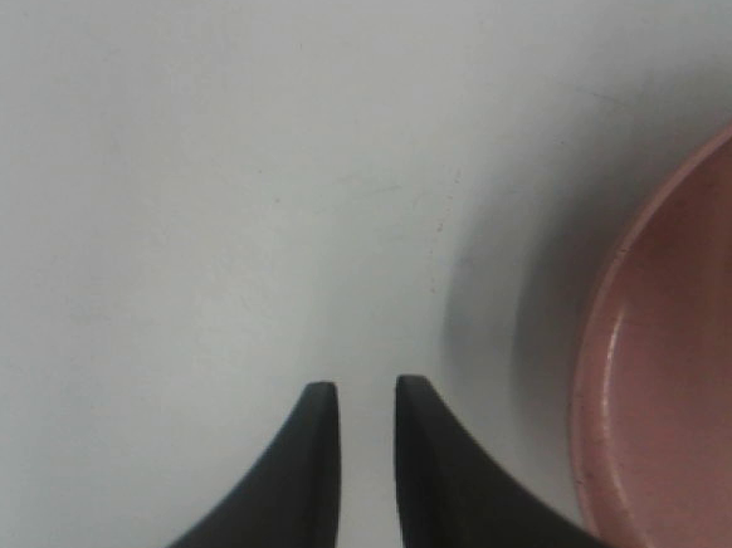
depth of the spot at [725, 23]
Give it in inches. 8.4 inches or so.
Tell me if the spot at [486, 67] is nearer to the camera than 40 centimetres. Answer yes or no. yes
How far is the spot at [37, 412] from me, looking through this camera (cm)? 23.1 centimetres, roughly.
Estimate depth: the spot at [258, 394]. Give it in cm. The depth is 23.0 centimetres.
